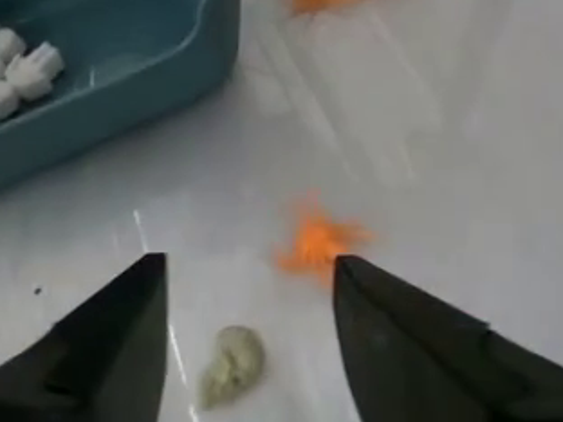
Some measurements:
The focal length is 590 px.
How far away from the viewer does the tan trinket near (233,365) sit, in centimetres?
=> Estimated at 16.5 centimetres.
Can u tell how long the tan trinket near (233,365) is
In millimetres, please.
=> It comes to about 24 millimetres.
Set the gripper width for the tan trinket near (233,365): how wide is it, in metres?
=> About 0.014 metres.
